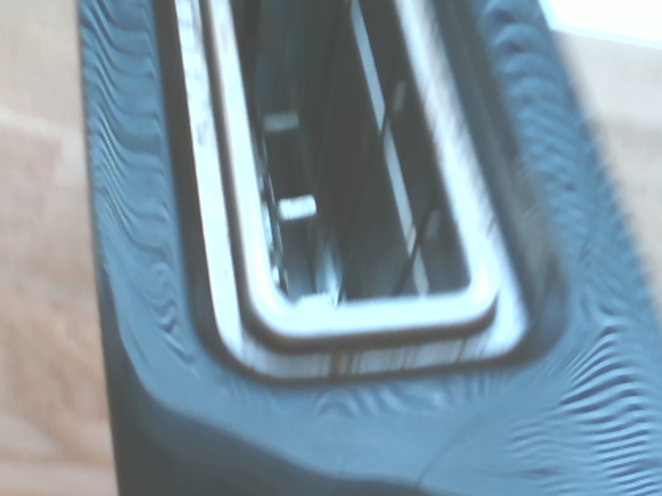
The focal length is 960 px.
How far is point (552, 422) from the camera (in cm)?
13.2
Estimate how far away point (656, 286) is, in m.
0.319
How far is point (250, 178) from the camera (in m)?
0.152
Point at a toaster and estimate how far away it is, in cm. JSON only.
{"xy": [385, 410], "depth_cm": 13.1}
